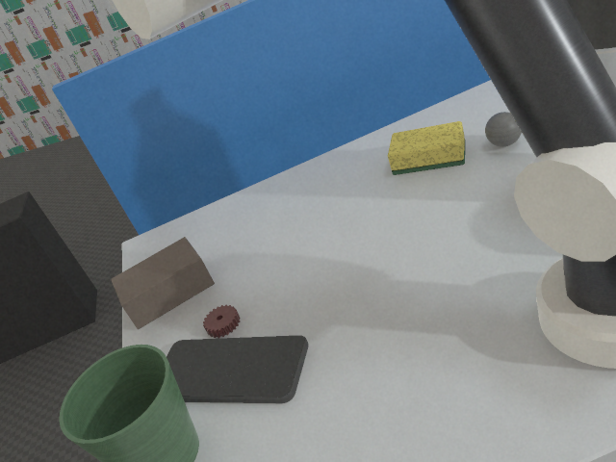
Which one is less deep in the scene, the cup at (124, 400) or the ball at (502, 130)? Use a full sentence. Of the cup at (124, 400) and the ball at (502, 130), the lower depth value goes to the cup.
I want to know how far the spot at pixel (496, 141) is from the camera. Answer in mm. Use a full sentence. The distance from the camera to the spot at pixel (496, 141) comes out to 671 millimeters.
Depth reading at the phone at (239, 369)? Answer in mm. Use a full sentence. The camera is separated from the phone at (239, 369) by 515 millimeters.
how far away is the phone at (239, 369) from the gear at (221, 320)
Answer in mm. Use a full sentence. The segment joining the gear at (221, 320) and the phone at (239, 369) has a length of 72 millimeters.
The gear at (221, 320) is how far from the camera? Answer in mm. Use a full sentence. Seen from the camera, the gear at (221, 320) lies at a depth of 574 millimeters.
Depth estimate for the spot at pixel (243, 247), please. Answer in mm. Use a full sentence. From the look of it, the spot at pixel (243, 247) is 686 millimeters from the camera.
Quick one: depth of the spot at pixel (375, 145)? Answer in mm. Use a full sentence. Measured from the camera, the spot at pixel (375, 145) is 785 millimeters away.
